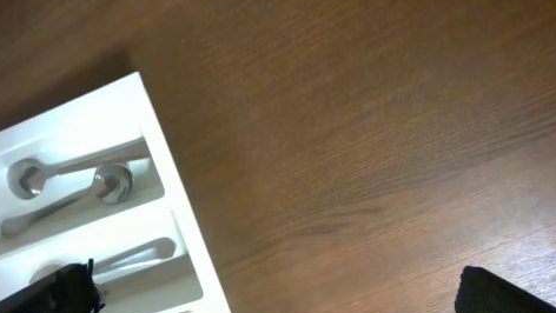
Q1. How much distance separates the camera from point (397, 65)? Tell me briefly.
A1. Estimated at 14.0 inches.

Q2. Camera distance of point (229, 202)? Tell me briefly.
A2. Approximately 15.5 inches.

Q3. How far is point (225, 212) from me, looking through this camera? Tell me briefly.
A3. About 15.5 inches.

